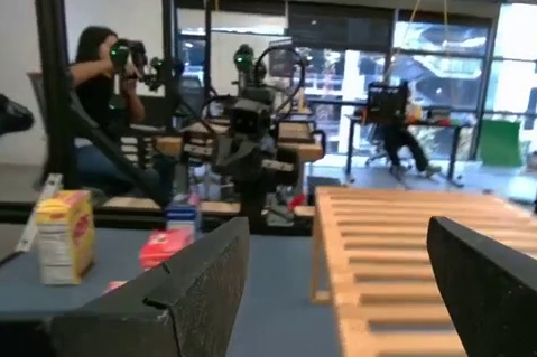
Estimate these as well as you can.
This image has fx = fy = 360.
<question>What's the camera's distance to the red box seen at 166,242?</question>
<answer>The image puts the red box seen at 166,242 at a depth of 402mm.</answer>
<question>What's the camera's distance to the yellow box seen at 64,212?</question>
<answer>The image puts the yellow box seen at 64,212 at a depth of 489mm.</answer>
<question>Before I do anything, I need to know how wide the yellow box seen at 64,212 is.</question>
<answer>The yellow box seen at 64,212 has a width of 78mm.</answer>
<question>Tell me the actual length of the yellow box seen at 64,212.</question>
<answer>The true length of the yellow box seen at 64,212, not its pixel size, is 134mm.</answer>
